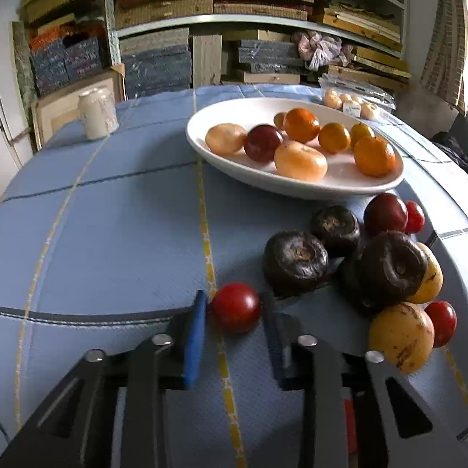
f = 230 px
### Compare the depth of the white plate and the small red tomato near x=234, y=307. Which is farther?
The white plate.

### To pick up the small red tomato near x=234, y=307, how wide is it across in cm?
Around 2.5 centimeters.

